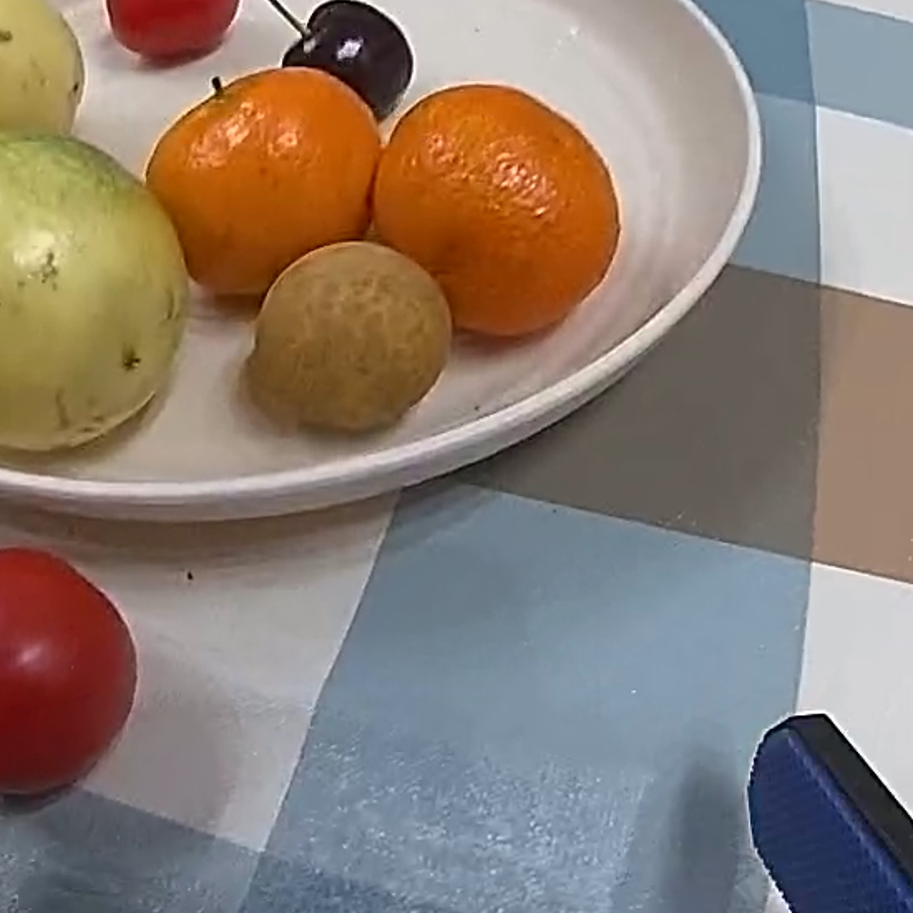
### Which way does the dark purple fruit at x=344, y=40 slide in the picture if it's pulled away from the red tomato at x=12, y=661, left or right?
right

### If the photo is cropped starting at the upper edge, would the red tomato at x=12, y=661 be removed before the small brown fruit at x=352, y=324?
no

### Knock the red tomato at x=12, y=661 into the dark purple fruit at x=344, y=40: which way does the dark purple fruit at x=344, y=40 go on camera, left or right?
right

### If the rule is 'grab the red tomato at x=12, y=661 unless it is farther from the camera than the dark purple fruit at x=344, y=40', should the red tomato at x=12, y=661 be grabbed?
yes

### If the photo is cropped starting at the lower edge, would the small brown fruit at x=352, y=324 be removed before the red tomato at x=12, y=661?
no

### Would it be incorrect to say the red tomato at x=12, y=661 sits farther from the lens than the dark purple fruit at x=344, y=40?
yes

